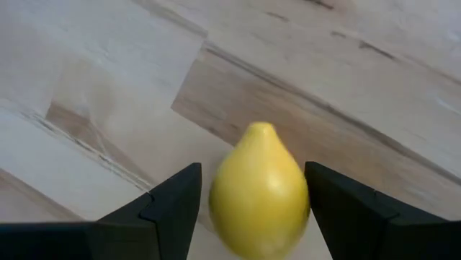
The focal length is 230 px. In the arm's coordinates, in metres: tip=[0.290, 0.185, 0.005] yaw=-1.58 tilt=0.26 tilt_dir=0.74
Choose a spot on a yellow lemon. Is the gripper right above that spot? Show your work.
Yellow lemon: at (258, 193)
Spot straight below the gripper: (257, 170)
Error right in the picture ≈ 0.001 m
Error up in the picture ≈ -0.004 m
Picture right, in the arm's axes = (cos(yaw), sin(yaw)) = (cos(-1.58), sin(-1.58)) = (-0.009, -1.000)
Picture up, in the arm's axes = (-sin(yaw), cos(yaw)) = (1.000, -0.009)
Move = error right * picture right + error up * picture up = 0.001 * (-0.009, -1.000) + (-0.004) * (1.000, -0.009) = (-0.004, -0.001) m
Goal = tip + move = (0.290, 0.185) + (-0.004, -0.001) = (0.286, 0.184) m
Distance to move = sqrt((-0.004)^2 + (-0.001)^2) = 0.004 m
Lined up (within 0.02 m)? 0.004 < 0.02, so yes
